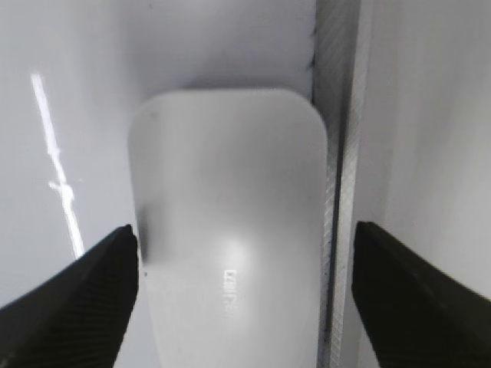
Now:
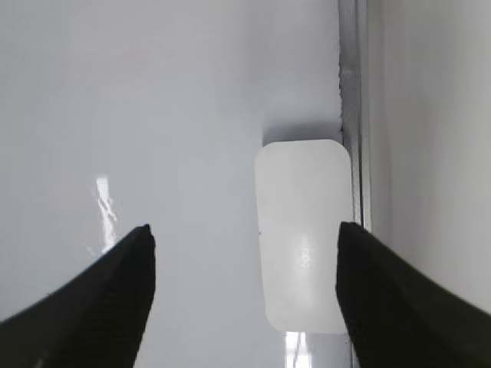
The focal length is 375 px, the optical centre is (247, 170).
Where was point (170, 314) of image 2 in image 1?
hidden
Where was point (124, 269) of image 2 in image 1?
on the gripper
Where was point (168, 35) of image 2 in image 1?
out of view
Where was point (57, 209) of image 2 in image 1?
out of view
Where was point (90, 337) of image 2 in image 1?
on the gripper
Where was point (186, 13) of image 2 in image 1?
out of view
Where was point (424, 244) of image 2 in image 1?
[427, 253]
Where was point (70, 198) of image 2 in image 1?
out of view
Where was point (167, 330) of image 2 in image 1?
hidden
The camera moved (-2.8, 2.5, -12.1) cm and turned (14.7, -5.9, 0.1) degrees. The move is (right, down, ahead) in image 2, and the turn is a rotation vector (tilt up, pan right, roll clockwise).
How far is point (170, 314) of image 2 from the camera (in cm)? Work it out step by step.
Same point in image 1: hidden, so can't triangulate
Depth by eye: about 31.3 cm
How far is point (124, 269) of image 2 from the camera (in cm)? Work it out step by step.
Same point in image 1: it moves with the camera, so can't triangulate
Depth by eye: about 9.4 cm
